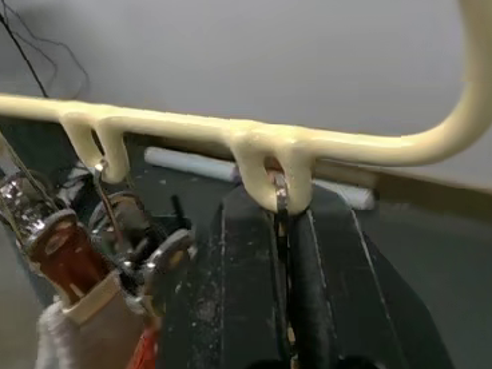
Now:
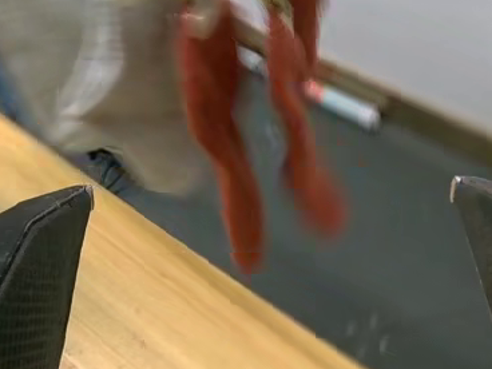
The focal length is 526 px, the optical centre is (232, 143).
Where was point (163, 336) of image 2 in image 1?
out of view
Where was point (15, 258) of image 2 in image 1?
on the gripper
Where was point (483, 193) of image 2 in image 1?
on the gripper
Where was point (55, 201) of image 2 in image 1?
on the gripper
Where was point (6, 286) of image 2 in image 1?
on the gripper
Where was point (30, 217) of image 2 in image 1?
on the gripper
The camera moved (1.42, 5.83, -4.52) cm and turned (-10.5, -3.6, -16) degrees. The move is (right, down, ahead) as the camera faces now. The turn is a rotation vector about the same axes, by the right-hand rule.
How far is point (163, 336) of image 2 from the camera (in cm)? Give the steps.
Same point in image 1: out of view, so can't triangulate
Estimated depth ≈ 30.5 cm
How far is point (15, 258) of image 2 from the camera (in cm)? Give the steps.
Same point in image 1: it moves with the camera, so can't triangulate
Estimated depth ≈ 7.1 cm
